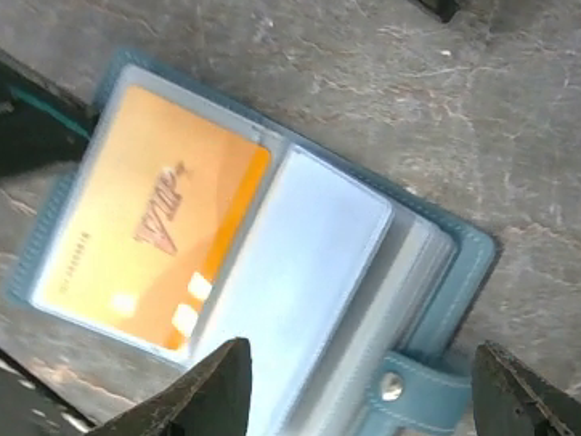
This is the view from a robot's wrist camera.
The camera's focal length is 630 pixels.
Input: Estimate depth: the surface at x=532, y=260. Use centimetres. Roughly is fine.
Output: 20cm, roughly.
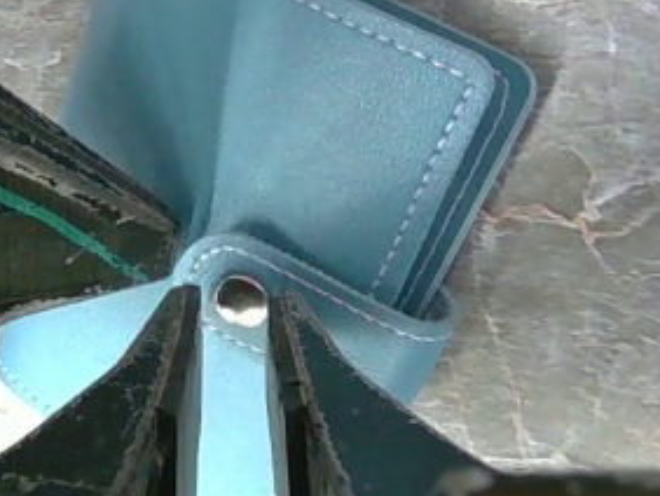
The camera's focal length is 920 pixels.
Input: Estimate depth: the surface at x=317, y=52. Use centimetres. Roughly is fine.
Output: 14cm, roughly.
